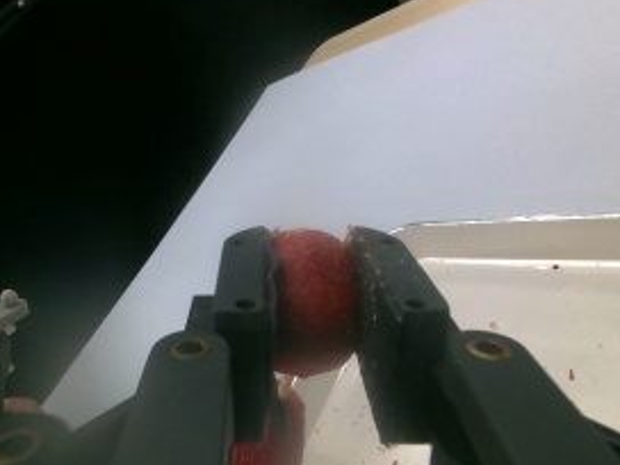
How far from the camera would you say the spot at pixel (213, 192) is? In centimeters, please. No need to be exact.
50 cm
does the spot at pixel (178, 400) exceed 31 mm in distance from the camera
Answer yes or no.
yes
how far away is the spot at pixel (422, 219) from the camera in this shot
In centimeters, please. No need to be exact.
27 cm
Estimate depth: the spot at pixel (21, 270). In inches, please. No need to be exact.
36 in
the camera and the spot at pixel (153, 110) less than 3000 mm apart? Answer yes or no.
yes
